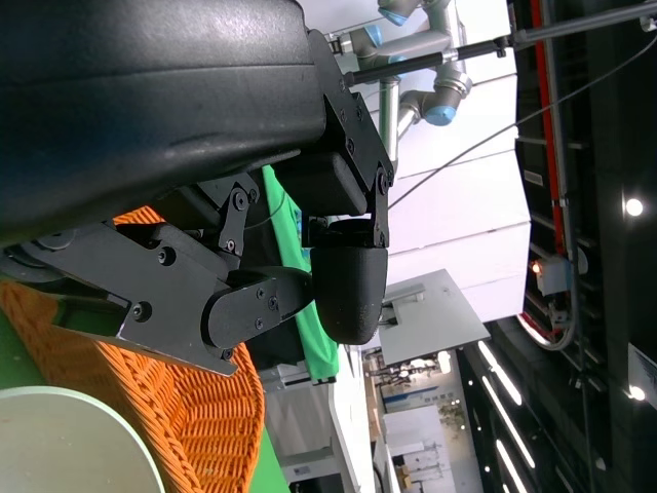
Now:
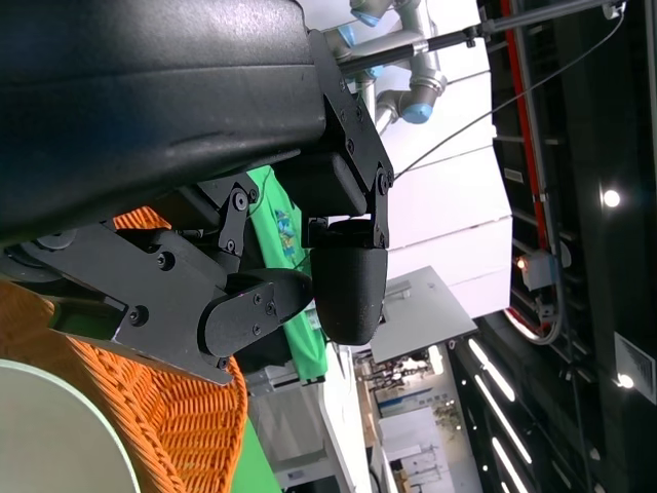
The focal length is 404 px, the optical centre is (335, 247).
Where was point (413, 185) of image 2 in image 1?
[435, 187]
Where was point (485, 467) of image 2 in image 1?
[487, 468]
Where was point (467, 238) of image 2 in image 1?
[483, 242]
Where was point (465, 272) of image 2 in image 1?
[479, 276]
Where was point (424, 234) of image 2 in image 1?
[440, 236]
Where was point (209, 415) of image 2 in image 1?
[228, 421]
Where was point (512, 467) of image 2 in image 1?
[515, 470]
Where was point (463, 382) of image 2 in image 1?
[470, 382]
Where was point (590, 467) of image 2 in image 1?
[595, 476]
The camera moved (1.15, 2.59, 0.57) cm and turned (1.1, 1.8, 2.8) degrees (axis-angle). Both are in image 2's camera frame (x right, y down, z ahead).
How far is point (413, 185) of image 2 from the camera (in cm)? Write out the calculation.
Match in image 1: (435, 187)
Lens distortion: small
Without the rotation = (435, 187) rotated by (-1.1, -1.8, -2.8) degrees = (419, 191)
Disparity in x = 419 - 413 = 6 px, too small to triangulate
Depth by eye ~ 201.9 cm
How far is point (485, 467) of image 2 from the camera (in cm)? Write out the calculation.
Match in image 1: (487, 468)
Lens distortion: small
Without the rotation = (487, 468) rotated by (-1.1, -1.8, -2.8) degrees = (485, 468)
Disparity in y = 468 - 467 = 1 px, too small to triangulate
Depth by eye ~ 466.2 cm
